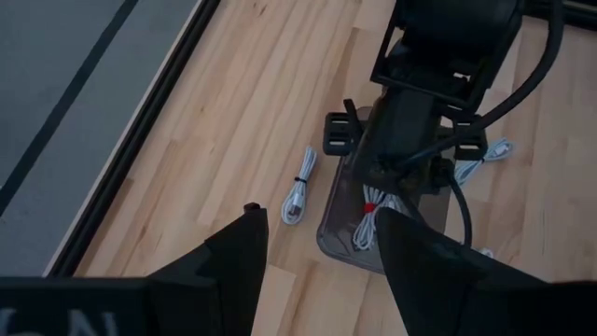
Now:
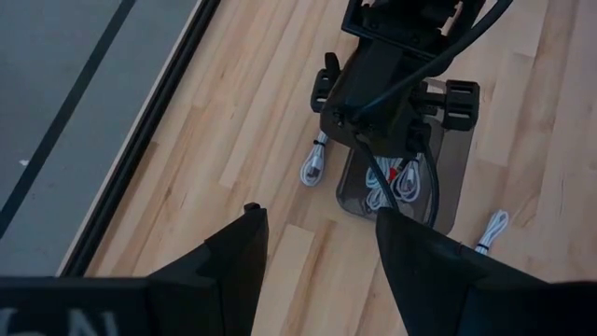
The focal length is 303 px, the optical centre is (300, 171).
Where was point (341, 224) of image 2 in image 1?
[324, 264]
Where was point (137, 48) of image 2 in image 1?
[122, 70]
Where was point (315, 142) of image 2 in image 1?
[297, 179]
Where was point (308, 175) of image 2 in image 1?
[289, 213]
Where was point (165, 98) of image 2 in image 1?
[143, 132]
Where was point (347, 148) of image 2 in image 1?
[328, 187]
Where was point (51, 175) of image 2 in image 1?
[26, 200]
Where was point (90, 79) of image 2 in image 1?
[73, 102]
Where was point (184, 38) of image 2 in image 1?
[164, 71]
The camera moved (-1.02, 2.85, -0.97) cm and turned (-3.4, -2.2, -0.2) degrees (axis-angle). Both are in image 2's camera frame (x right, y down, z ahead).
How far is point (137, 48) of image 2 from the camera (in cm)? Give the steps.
In image 1: (122, 70)
Lens distortion: small
Without the rotation = (122, 70) rotated by (3.4, 2.2, 0.2) degrees = (134, 51)
Parallax in x = 134 − 137 = -3 px, too small to triangulate
Depth by eye ≈ 161.6 cm
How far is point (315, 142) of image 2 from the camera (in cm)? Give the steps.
In image 1: (297, 179)
Lens distortion: small
Without the rotation = (297, 179) rotated by (3.4, 2.2, 0.2) degrees = (309, 161)
Parallax in y = 161 − 142 = 19 px
Pixels from centre = 161 − 171 = -10 px
Depth = (focal length × move down − pixels from centre × move ahead) ÷ parallax = (303 × 2.85 − (-10) × (-0.97)) ÷ 19 = (863.55 − 9.7) ÷ 19 = 853.85 ÷ 19 = 44.9 cm
